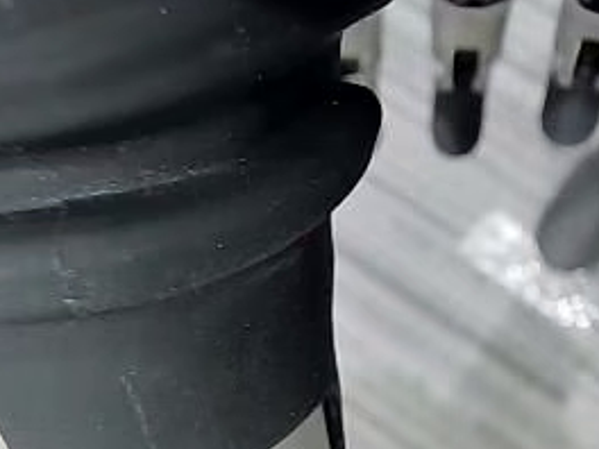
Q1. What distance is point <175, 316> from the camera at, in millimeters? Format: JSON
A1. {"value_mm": 67}

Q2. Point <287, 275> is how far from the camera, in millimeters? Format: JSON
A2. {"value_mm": 70}

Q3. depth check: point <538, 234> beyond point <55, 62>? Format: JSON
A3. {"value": true}

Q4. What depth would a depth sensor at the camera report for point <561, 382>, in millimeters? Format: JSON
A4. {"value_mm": 572}

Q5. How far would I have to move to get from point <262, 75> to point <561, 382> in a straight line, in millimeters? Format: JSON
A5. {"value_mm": 578}

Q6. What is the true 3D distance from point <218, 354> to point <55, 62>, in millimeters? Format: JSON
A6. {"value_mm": 31}

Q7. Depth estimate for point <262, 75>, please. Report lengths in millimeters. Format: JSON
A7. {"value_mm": 63}

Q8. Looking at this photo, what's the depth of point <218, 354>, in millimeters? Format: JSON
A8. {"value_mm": 69}

